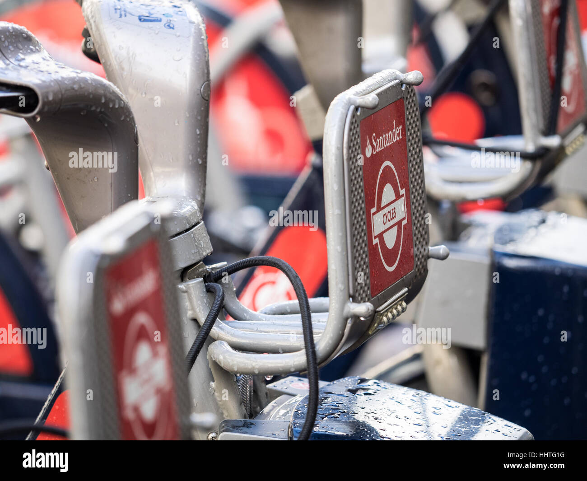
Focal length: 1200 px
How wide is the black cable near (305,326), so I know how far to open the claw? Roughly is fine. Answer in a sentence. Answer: My estimate is 1 centimetre.
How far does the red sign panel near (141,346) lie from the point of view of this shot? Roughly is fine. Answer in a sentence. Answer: That's 99 centimetres.
